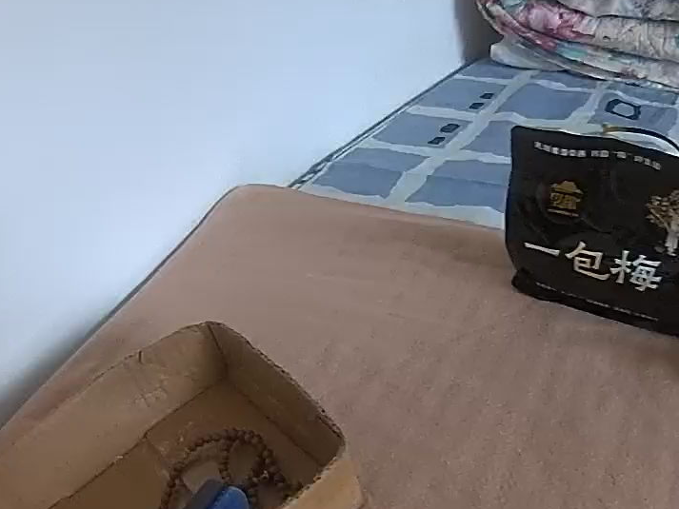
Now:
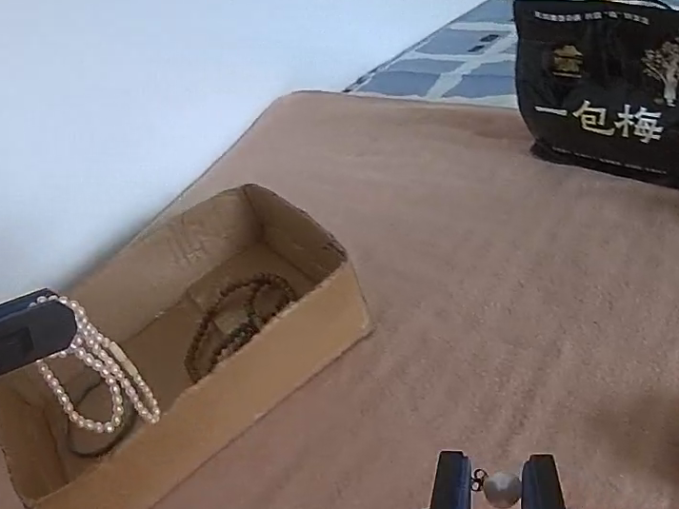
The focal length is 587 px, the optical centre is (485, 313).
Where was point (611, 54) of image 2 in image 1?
[613, 195]
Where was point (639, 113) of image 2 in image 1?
[637, 261]
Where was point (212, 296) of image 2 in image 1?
[177, 448]
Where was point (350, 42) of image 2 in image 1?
[307, 127]
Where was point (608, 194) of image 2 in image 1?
[597, 341]
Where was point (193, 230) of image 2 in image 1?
[153, 370]
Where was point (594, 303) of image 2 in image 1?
[597, 477]
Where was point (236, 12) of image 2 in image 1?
[193, 93]
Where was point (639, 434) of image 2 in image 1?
out of view
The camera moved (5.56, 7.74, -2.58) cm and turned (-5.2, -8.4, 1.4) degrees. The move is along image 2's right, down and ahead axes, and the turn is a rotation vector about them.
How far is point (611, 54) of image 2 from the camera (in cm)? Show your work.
Same point in image 1: (613, 195)
Lens distortion: too large to triangulate
Depth ~ 42.8 cm
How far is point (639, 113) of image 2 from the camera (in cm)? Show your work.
Same point in image 1: (637, 261)
Lens distortion: too large to triangulate
Depth ~ 43.8 cm
